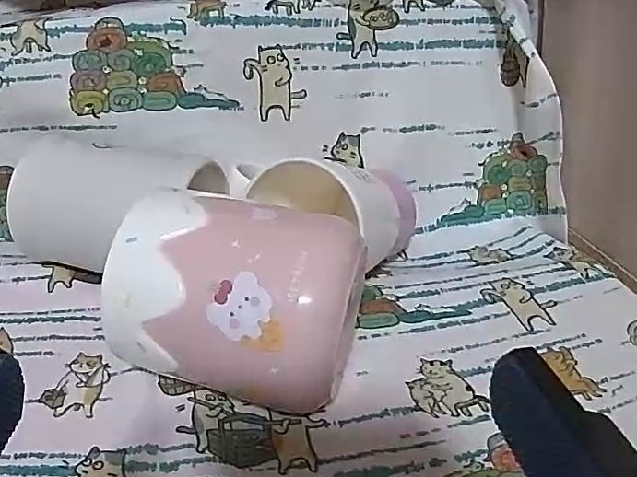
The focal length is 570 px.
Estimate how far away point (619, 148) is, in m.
0.316
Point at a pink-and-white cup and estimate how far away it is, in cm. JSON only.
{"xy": [230, 296], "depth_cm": 20.0}
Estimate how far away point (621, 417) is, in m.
0.203
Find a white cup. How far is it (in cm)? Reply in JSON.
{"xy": [373, 200], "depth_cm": 31.2}
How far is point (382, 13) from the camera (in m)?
0.372
